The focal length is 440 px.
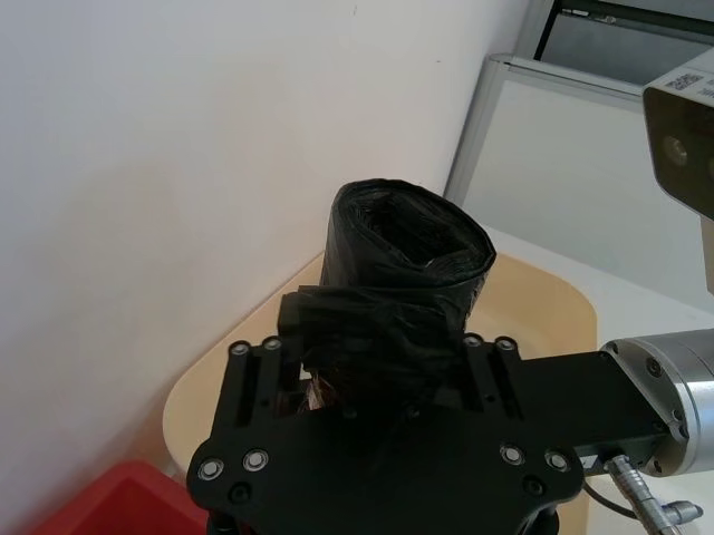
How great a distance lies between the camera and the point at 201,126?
8.55 inches

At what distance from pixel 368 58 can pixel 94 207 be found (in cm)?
24.7

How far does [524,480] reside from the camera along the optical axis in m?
0.112

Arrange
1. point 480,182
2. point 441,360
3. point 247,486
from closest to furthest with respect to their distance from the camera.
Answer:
1. point 247,486
2. point 441,360
3. point 480,182

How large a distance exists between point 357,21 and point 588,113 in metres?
0.521

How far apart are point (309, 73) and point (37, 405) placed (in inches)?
9.36

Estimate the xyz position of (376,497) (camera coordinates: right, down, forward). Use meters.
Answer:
(0.005, 0.057, 0.109)

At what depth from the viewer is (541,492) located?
0.358 ft

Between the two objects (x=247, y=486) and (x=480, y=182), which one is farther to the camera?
(x=480, y=182)

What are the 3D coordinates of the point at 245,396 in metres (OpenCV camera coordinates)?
(-0.036, 0.041, 0.143)

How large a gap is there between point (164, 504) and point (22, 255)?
0.431ft

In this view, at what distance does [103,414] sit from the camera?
23.7 centimetres

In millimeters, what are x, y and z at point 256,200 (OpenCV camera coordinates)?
(-66, -46, 291)

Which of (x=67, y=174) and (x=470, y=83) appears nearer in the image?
(x=67, y=174)

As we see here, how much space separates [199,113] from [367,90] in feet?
0.634

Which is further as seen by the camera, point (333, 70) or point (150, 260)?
point (333, 70)

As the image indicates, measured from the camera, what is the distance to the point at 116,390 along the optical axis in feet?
0.787

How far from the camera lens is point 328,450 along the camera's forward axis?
0.119 metres

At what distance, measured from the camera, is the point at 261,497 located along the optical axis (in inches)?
4.19

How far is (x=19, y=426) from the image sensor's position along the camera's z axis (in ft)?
0.624

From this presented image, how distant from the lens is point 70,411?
0.703ft

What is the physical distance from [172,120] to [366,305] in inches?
5.31

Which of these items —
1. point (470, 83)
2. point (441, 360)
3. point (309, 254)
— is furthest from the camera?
point (470, 83)
